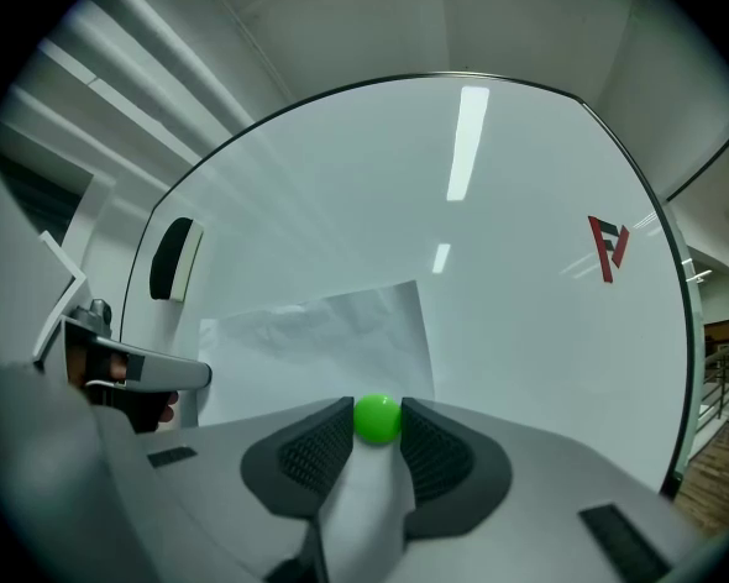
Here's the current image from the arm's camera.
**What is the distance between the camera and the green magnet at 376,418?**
9.7 centimeters

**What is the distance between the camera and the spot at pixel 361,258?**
13.2 centimeters

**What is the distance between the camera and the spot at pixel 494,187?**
11.8 centimeters

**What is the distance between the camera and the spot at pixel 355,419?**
9.9 centimeters

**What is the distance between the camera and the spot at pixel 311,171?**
17.6 centimeters

